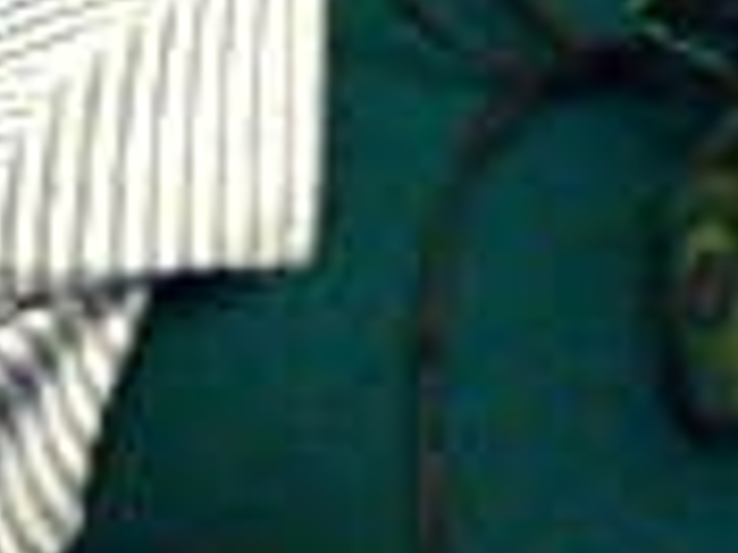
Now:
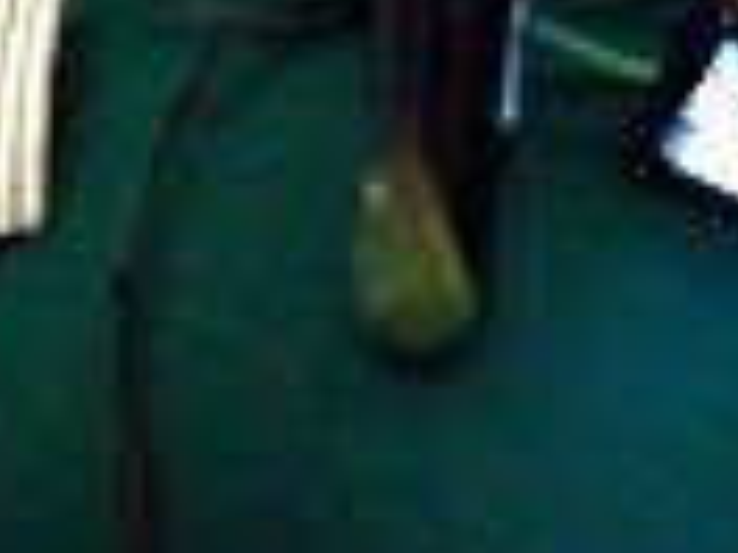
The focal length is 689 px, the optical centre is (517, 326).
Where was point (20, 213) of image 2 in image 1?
[288, 247]
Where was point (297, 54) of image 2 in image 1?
[549, 105]
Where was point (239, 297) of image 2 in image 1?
[534, 363]
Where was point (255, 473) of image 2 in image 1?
[569, 546]
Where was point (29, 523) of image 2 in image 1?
out of view
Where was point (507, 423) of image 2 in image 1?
out of view
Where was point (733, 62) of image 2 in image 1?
out of view
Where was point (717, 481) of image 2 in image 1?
out of view
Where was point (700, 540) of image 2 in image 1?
out of view
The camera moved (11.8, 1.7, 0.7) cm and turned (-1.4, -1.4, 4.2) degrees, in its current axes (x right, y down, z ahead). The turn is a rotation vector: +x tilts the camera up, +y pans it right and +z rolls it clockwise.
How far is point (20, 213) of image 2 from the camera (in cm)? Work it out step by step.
Match in image 1: (288, 247)
Lens distortion: too large to triangulate
Depth by eye ≈ 22.8 cm
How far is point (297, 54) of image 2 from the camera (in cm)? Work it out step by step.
Match in image 1: (549, 105)
Lens distortion: too large to triangulate
Depth by eye ≈ 29.7 cm
